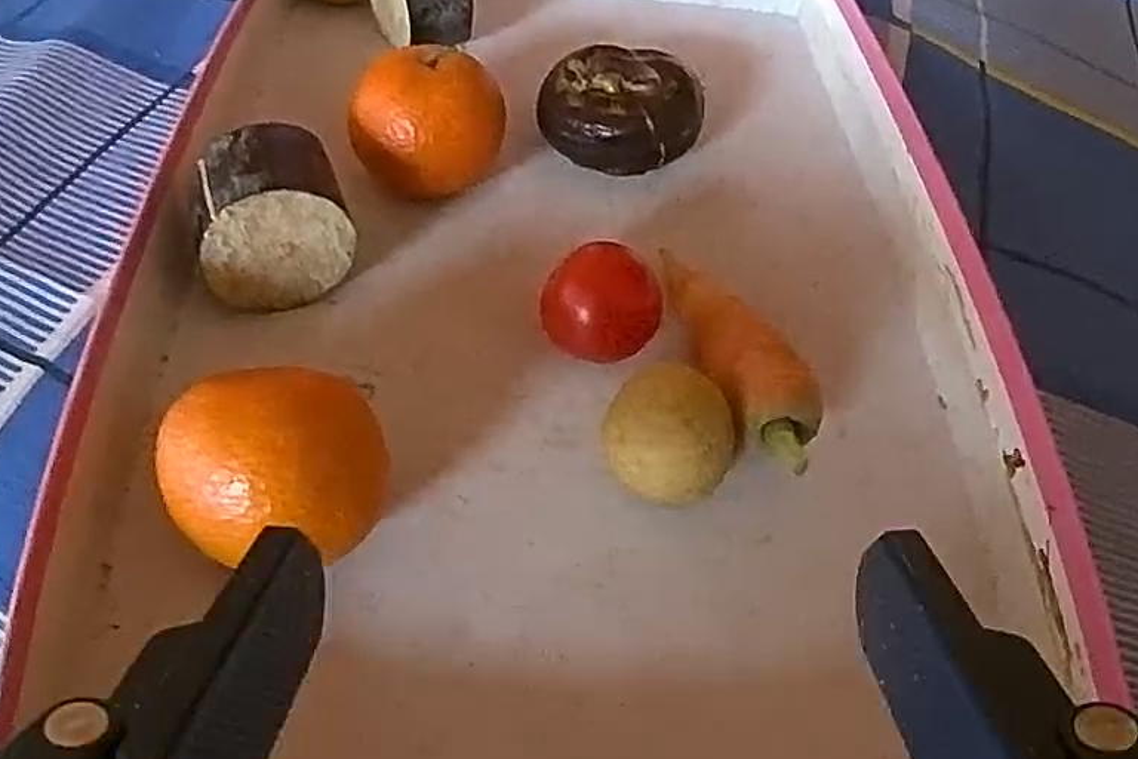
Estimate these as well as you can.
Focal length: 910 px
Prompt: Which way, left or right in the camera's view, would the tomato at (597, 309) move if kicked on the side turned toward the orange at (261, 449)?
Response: right

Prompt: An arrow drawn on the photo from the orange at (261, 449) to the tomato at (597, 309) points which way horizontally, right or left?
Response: right

